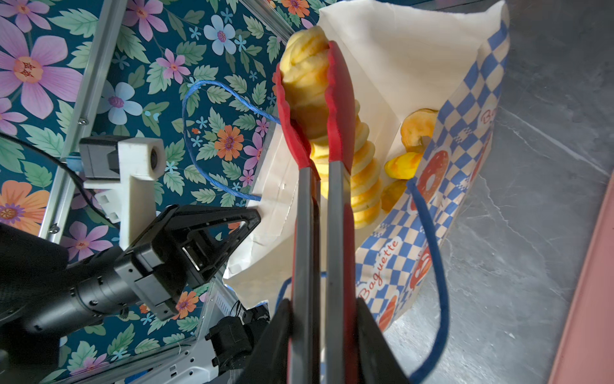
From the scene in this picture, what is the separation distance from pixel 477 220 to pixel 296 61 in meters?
0.350

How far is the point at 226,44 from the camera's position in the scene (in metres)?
0.603

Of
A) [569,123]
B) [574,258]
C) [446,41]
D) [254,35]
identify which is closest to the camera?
[446,41]

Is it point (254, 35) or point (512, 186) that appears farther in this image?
point (254, 35)

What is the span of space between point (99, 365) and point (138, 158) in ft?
2.487

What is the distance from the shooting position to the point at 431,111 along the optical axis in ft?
1.051

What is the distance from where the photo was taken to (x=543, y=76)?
1.021ft

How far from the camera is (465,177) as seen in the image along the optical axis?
182mm

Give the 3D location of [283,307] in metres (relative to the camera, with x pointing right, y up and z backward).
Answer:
(-0.014, -0.041, -0.078)

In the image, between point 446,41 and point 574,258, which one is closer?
point 446,41

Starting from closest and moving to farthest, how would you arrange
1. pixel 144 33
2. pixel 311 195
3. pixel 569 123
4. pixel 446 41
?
pixel 311 195 < pixel 446 41 < pixel 569 123 < pixel 144 33

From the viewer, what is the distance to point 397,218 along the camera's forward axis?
156 millimetres

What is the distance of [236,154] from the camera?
70.7 cm

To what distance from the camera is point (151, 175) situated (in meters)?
0.180

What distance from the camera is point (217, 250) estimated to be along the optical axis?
212mm

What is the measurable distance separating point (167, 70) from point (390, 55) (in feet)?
1.834

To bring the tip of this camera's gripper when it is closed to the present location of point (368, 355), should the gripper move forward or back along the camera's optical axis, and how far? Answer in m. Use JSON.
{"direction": "back", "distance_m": 0.035}

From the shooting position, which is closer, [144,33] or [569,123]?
[569,123]

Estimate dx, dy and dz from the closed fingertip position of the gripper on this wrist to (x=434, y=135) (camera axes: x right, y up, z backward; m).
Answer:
(0.074, 0.081, -0.046)

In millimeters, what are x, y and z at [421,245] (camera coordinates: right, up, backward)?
(84, -48, -183)

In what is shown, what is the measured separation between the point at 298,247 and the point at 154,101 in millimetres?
625

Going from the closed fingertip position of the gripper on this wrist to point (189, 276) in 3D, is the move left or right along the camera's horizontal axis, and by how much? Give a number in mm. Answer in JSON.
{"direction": "left", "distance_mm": 122}

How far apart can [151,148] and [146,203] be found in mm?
48

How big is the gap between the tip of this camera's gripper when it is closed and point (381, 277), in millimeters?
90

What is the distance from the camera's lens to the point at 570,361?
0.253 meters

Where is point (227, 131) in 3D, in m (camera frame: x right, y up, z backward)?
(-0.293, 0.158, -0.668)

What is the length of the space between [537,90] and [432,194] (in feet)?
0.987
